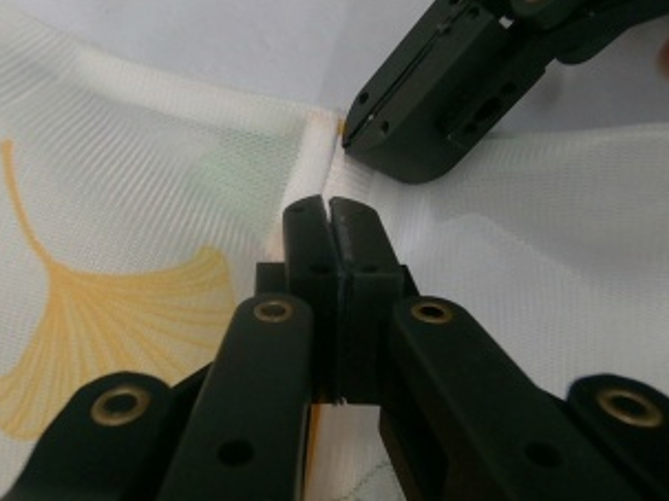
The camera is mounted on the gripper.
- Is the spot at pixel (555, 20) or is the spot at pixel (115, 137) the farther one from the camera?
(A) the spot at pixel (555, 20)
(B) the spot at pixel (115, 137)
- (B) the spot at pixel (115, 137)
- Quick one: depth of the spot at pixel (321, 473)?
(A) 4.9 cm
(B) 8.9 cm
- (B) 8.9 cm
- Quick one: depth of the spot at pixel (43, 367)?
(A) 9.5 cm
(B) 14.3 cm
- (A) 9.5 cm
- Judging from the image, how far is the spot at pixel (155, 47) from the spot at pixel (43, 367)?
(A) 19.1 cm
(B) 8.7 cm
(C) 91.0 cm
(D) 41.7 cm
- (B) 8.7 cm
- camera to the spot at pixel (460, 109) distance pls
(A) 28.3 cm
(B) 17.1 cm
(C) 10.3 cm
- (C) 10.3 cm
